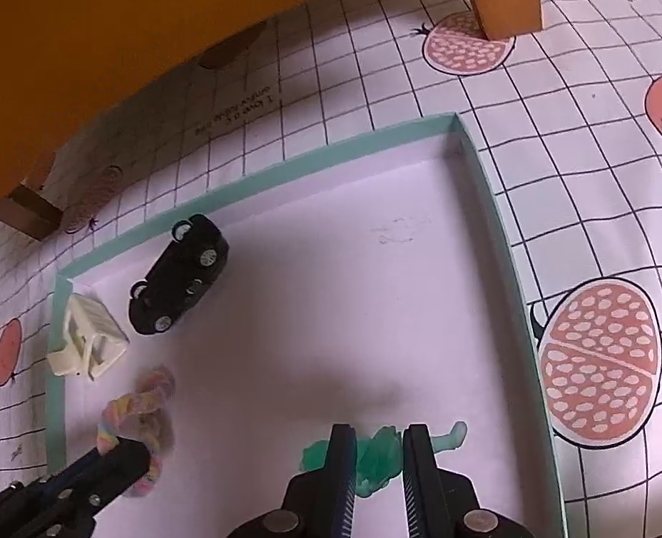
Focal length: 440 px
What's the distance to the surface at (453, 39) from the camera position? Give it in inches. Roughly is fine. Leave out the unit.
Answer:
10
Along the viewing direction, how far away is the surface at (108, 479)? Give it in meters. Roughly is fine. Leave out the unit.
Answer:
0.16
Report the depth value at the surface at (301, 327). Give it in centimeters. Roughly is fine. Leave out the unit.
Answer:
22
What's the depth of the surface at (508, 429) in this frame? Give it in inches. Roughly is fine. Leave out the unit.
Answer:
6
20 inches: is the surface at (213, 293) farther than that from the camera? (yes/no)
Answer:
No.
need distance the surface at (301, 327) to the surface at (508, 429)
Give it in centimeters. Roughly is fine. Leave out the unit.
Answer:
11
